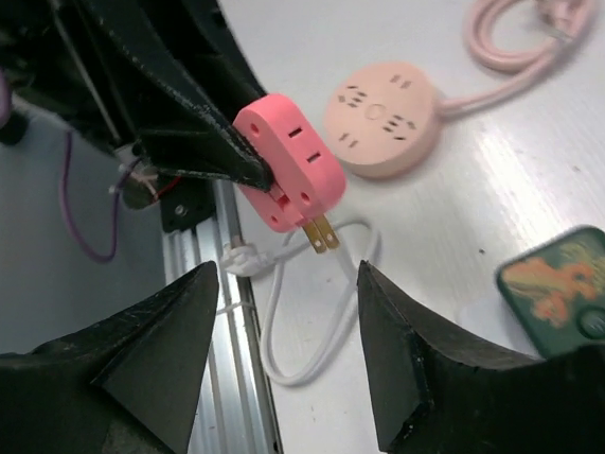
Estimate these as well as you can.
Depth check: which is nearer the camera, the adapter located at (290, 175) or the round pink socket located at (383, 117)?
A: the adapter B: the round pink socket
A
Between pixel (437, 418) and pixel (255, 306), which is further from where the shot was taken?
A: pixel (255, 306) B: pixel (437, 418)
A
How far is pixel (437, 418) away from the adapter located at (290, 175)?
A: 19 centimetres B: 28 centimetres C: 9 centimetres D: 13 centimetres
D
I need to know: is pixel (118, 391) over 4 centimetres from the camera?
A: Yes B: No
A
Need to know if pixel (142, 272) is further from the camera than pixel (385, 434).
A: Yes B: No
A
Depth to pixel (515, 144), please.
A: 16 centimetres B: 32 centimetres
B
